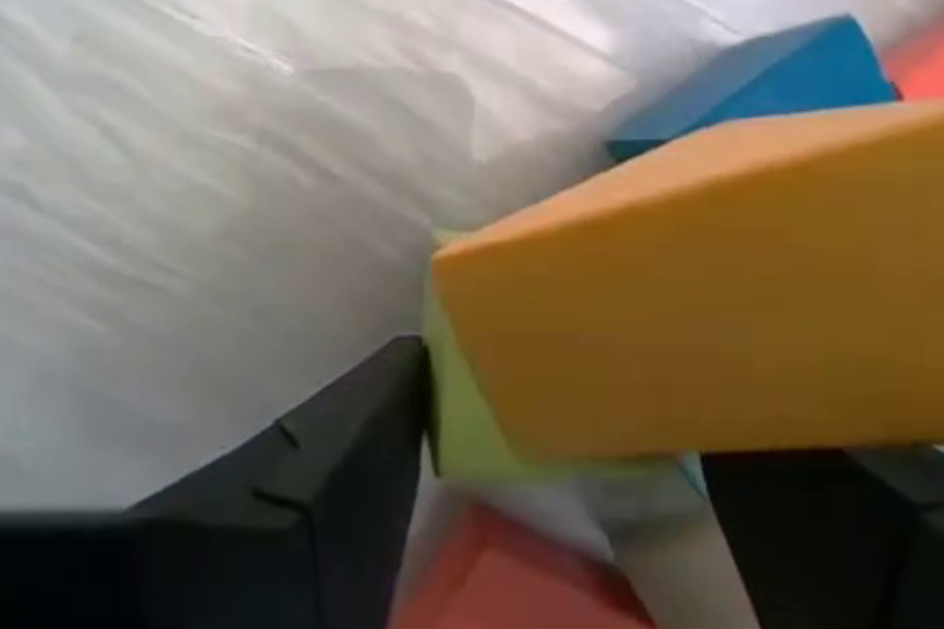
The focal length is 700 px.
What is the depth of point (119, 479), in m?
0.124
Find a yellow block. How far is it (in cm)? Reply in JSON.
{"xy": [779, 293], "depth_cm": 6.5}
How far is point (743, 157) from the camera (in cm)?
6.6
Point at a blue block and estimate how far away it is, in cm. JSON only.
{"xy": [803, 69], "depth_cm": 10.0}
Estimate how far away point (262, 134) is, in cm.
11.8
